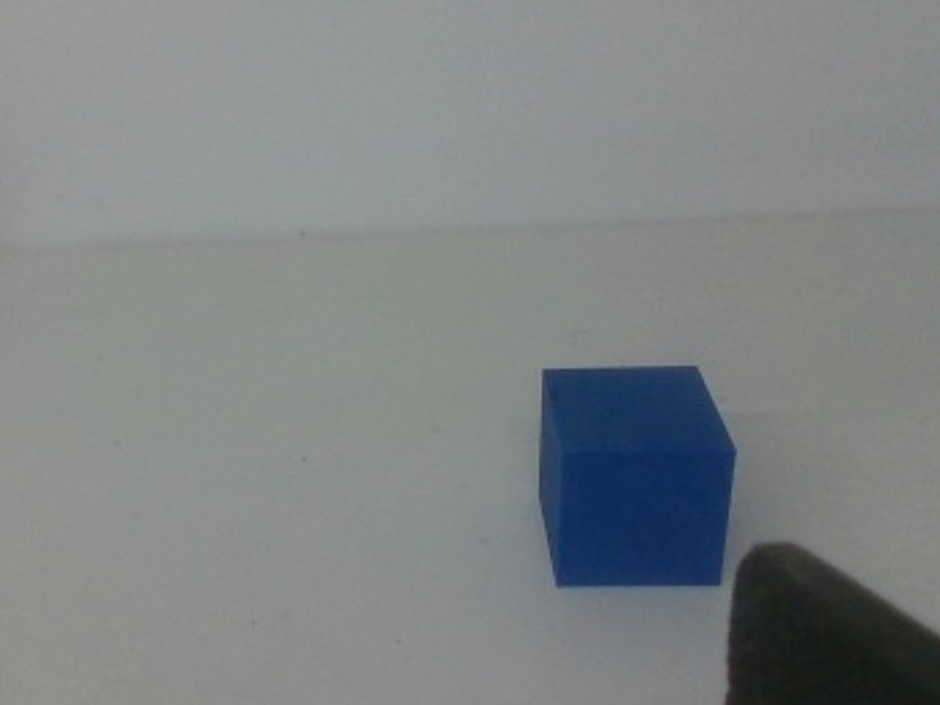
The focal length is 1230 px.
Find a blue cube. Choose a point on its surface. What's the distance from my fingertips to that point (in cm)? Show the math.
Where the fingertips would meet: pixel (367, 656), depth ≈ 11.9 cm
Blue cube: pixel (635, 478), depth ≈ 36.6 cm
Ahead = object depth - fingertip depth = 36.6 - 11.9 = 24.7 cm
Right of the fingertips ≈ 8.8 cm
Down from the fingertips ≈ 1.1 cm
Distance = √(ahead² + right² + down²) = √(24.7² + 8.8² + 1.1²) = 26.2 cm
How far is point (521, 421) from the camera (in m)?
0.479
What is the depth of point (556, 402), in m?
0.391
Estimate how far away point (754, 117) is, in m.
0.617
